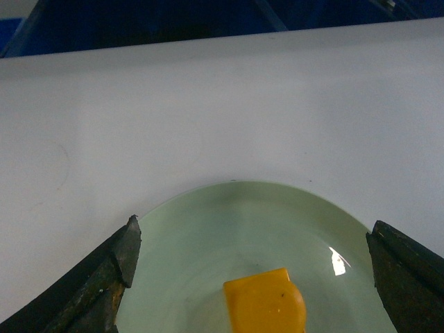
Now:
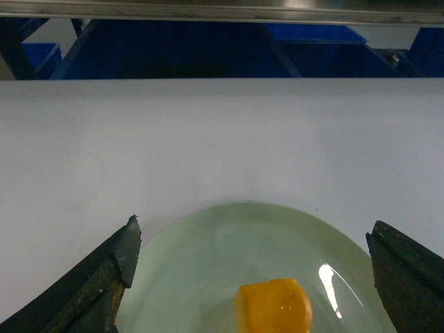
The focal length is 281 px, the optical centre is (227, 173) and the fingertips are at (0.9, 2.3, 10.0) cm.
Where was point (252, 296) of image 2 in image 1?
[238, 295]
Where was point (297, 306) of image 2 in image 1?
[288, 308]
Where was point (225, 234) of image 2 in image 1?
[209, 219]
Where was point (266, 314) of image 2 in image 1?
[253, 318]
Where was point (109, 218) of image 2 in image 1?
[79, 212]
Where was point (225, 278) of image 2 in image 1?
[212, 268]
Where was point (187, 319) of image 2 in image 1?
[172, 316]
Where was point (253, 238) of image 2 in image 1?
[241, 221]
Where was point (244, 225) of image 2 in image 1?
[230, 207]
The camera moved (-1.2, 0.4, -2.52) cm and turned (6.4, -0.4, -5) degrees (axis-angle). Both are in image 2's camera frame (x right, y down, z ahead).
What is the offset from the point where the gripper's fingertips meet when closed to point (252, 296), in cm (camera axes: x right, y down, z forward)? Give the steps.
Match in image 1: (238, 295)
Lens distortion: small
Corrected for the turn = (238, 295) rotated by (-6.4, 0.4, 5) degrees = (228, 335)
Parallax in y = 335 − 296 = 39 px
Pixels from centre = 335 − 173 = 162 px
Depth = (focal length × move down − pixels from centre × move ahead) ÷ parallax = (281 × 0.4 − 162 × (-2.52)) ÷ 39 = (112.4 − (-408.24)) ÷ 39 = 520.64 ÷ 39 = 13.3 cm
Right of the camera = (x − centre x) × depth ÷ focal length = (252 − 227) × 13.3 ÷ 281 = 1.2 cm
Down from the camera = (y − centre y) × depth ÷ focal length = (296 − 173) × 13.3 ÷ 281 = 5.8 cm
Offset = (right, down, depth) − fingertips = (1.2, 5.8, 13.3) − (0.9, 2.3, 10.0) = (0.3, 3.5, 3.3) cm
Would the fingertips close on that exact spot? no
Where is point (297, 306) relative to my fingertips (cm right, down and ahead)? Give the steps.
Match in image 1: (288, 308)
Lens distortion: small
Corrected for the turn = (288, 308) rotated by (-6.4, 0.4, 5) degrees = (280, 355)
Parallax in y = 355 − 306 = 49 px
Pixels from centre = 355 − 173 = 182 px
Depth = (focal length × move down − pixels from centre × move ahead) ÷ parallax = (281 × 0.4 − 182 × (-2.52)) ÷ 49 = (112.4 − (-458.64)) ÷ 49 = 571.04 ÷ 49 = 11.7 cm
Right of the camera = (x − centre x) × depth ÷ focal length = (297 − 227) × 11.7 ÷ 281 = 2.9 cm
Down from the camera = (y − centre y) × depth ÷ focal length = (306 − 173) × 11.7 ÷ 281 = 5.5 cm
Offset = (right, down, depth) − fingertips = (2.9, 5.5, 11.7) − (0.9, 2.3, 10.0) = (2.0, 3.2, 1.7) cm
Would the fingertips close on that exact spot? no
